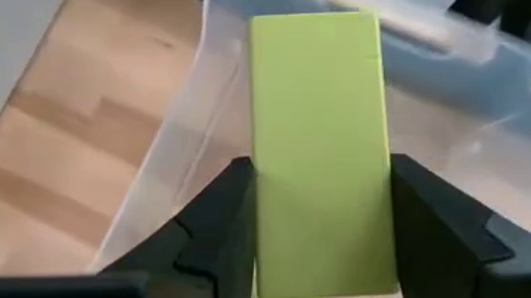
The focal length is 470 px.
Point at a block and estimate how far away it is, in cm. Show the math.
Pixel: (326, 243)
Edges: (314, 15), (327, 297)
Span in pixels = √((327 − 314)² + (297 − 15)²) = 282 px
Physical span ≈ 6.2 cm
Distance from the camera = focal length × physical span ÷ span in pixels = 470 × 6.2 ÷ 282 = 10.3 cm
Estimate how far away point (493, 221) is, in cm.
7.3
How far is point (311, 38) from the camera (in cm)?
11.0
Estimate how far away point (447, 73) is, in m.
0.22
